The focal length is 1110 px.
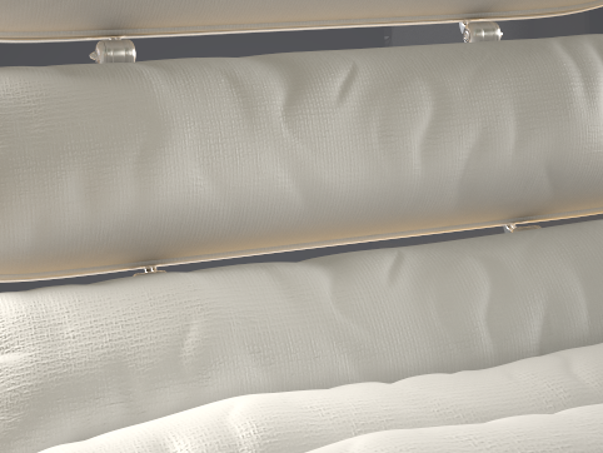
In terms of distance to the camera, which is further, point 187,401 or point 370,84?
point 370,84

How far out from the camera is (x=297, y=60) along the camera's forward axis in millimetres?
715

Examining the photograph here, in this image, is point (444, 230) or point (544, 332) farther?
point (444, 230)

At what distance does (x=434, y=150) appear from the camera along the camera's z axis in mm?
719

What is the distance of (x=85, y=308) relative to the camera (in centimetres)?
60

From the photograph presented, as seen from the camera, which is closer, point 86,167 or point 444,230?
point 86,167

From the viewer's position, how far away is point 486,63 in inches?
29.4

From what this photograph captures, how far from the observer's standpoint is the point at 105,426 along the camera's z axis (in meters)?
0.57

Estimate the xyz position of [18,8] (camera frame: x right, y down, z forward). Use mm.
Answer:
(-177, -136, 686)

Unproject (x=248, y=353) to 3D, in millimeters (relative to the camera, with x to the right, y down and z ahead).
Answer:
(-29, 69, 604)

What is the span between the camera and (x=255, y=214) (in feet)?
2.26

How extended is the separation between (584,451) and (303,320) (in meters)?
0.25

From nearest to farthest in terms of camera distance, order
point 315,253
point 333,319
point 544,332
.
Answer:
point 333,319
point 544,332
point 315,253

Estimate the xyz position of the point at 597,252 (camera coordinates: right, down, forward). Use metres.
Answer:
(0.19, 0.02, 0.71)

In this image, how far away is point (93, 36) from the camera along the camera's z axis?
742 millimetres

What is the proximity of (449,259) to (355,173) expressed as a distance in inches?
3.2

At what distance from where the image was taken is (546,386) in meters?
0.57

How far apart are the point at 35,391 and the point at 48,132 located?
155 mm

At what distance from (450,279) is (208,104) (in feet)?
0.59

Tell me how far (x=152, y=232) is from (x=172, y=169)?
0.04 m

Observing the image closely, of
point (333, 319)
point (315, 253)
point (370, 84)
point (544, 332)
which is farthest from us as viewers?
point (315, 253)

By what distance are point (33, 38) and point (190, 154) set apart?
16 centimetres

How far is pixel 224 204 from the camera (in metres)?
0.67
